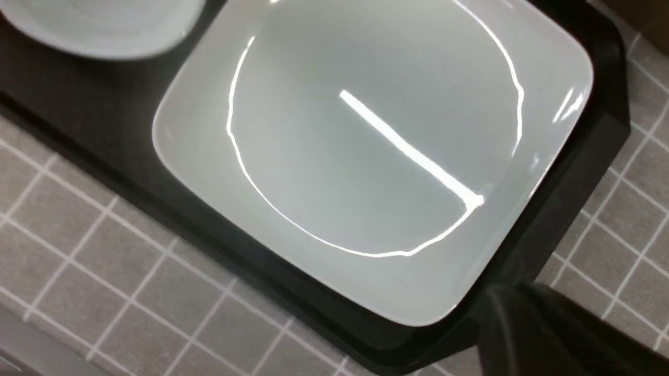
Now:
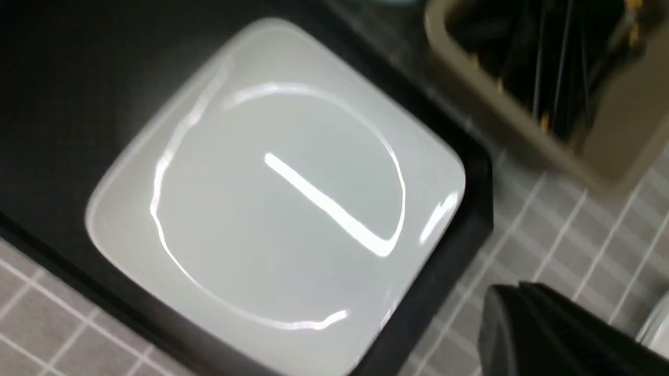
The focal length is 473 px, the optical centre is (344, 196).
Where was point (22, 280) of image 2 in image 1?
[99, 209]
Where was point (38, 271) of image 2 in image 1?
[114, 200]
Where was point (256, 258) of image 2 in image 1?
[342, 179]
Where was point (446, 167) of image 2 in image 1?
[570, 58]
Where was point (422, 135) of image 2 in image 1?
[537, 20]
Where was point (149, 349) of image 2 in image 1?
[234, 280]
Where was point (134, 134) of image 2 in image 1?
[199, 44]
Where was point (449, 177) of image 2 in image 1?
[573, 70]
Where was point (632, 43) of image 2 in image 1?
out of view
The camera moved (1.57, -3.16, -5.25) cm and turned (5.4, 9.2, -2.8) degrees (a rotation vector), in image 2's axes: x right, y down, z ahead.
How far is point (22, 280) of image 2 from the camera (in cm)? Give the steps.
Match in image 1: (99, 209)
Lens distortion: small
With the camera's turn undone = (99, 209) rotated by (-5.4, -9.2, 2.8) degrees = (-11, 242)
Parallax in y = 242 - 280 = -38 px
Pixels from centre = 242 - 196 = 46 px
Depth = (focal length · move down - pixels from centre · move ahead) / parallax = (473 · (-3.16) - 46 · (-5.25)) / (-38) = (-1494.68 - (-241.5)) / (-38) = -1253.18 / (-38) = 33.0 cm
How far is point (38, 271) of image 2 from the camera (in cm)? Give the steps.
Match in image 1: (114, 200)
Lens distortion: small
With the camera's turn undone = (114, 200) rotated by (-5.4, -9.2, 2.8) degrees = (9, 233)
Parallax in y = 233 - 271 = -38 px
Pixels from centre = 233 - 196 = 37 px
Depth = (focal length · move down - pixels from centre · move ahead) / parallax = (473 · (-3.16) - 37 · (-5.25)) / (-38) = (-1494.68 - (-194.25)) / (-38) = -1300.43 / (-38) = 34.2 cm
